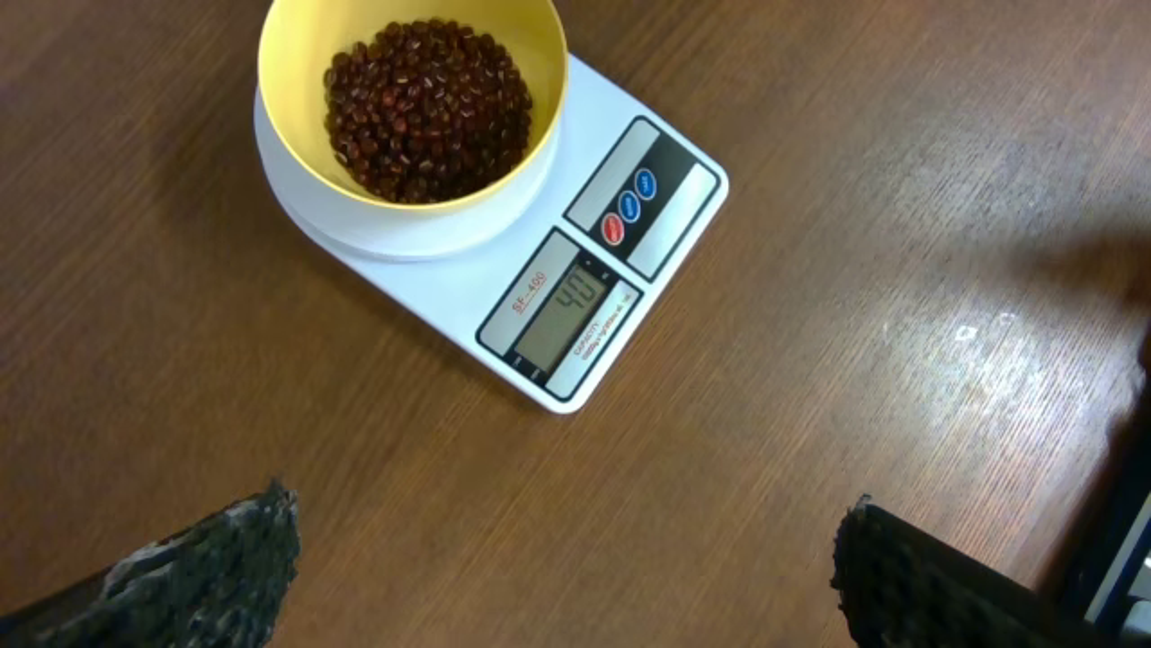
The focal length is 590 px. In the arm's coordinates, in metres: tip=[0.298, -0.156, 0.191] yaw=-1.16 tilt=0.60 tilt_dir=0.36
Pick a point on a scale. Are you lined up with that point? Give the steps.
Scale: at (533, 272)
Spot straight below the gripper: (559, 450)
Offset right in the picture ~ -0.014 m
Offset up in the picture ~ 0.087 m
Picture right, in the arm's axes = (cos(yaw), sin(yaw)) = (cos(-1.16), sin(-1.16)) = (0.399, -0.917)
Picture up, in the arm's axes = (-sin(yaw), cos(yaw)) = (0.917, 0.399)
Move = offset right * picture right + offset up * picture up = -0.014 * (0.399, -0.917) + 0.087 * (0.917, 0.399) = (0.074, 0.048) m
Target = tip + move = (0.298, -0.156) + (0.074, 0.048) = (0.372, -0.108) m
Length of the move = sqrt(0.074**2 + 0.048**2) = 0.088 m
Lined up (within 0.02 m)? 0.088 >= 0.02, so no
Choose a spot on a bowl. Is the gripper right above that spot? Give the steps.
Bowl: at (313, 27)
Spot straight below the gripper: (559, 450)
Offset right in the picture ~ -0.105 m
Offset up in the picture ~ 0.178 m
Picture right, in the arm's axes = (cos(yaw), sin(yaw)) = (cos(-1.16), sin(-1.16)) = (0.399, -0.917)
Picture up, in the arm's axes = (-sin(yaw), cos(yaw)) = (0.917, 0.399)
Move = offset right * picture right + offset up * picture up = -0.105 * (0.399, -0.917) + 0.178 * (0.917, 0.399) = (0.121, 0.167) m
Target = tip + move = (0.298, -0.156) + (0.121, 0.167) = (0.419, 0.011) m
Length of the move = sqrt(0.121**2 + 0.167**2) = 0.206 m
Lined up (within 0.02 m)? 0.206 >= 0.02, so no
